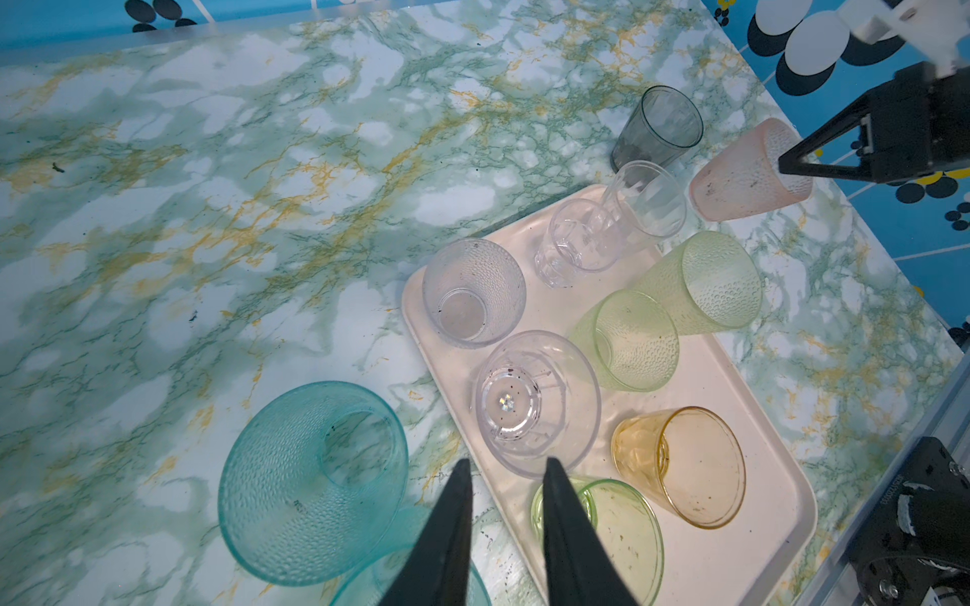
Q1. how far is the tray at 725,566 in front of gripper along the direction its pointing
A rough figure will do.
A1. 10 cm in the pointing direction.

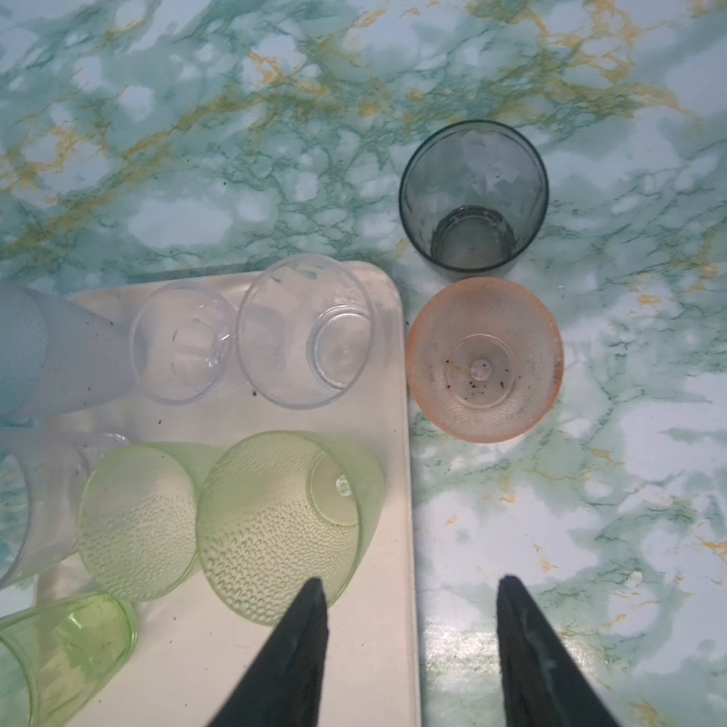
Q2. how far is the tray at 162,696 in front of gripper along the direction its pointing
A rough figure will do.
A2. 10 cm in the pointing direction.

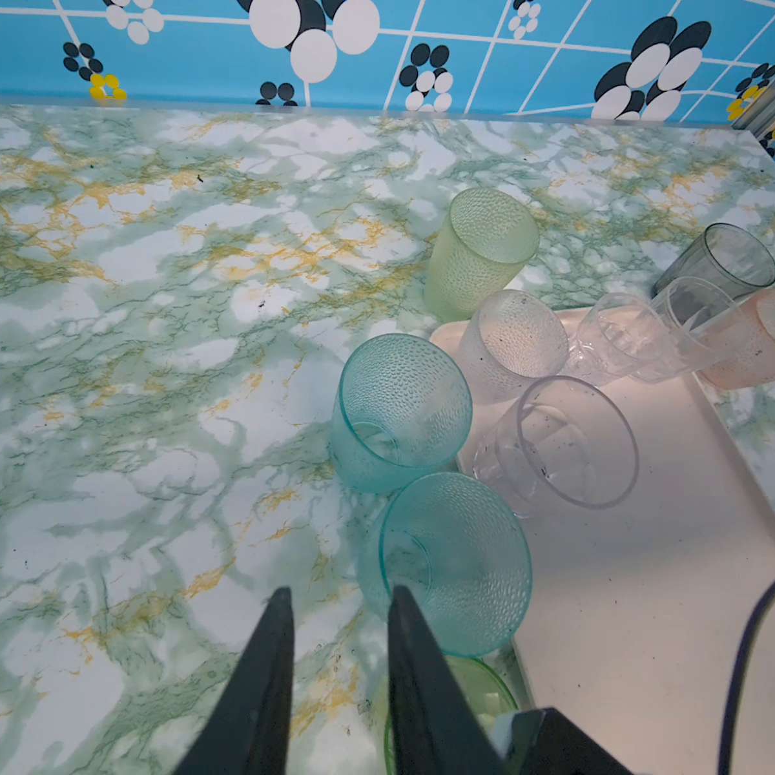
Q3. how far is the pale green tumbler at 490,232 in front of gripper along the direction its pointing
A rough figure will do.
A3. 29 cm in the pointing direction.

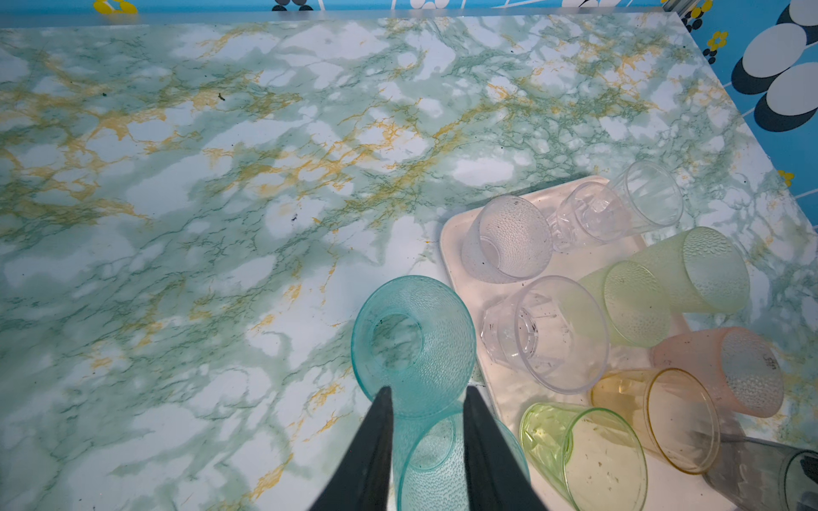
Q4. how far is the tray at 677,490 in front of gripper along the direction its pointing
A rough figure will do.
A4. 9 cm in the pointing direction.

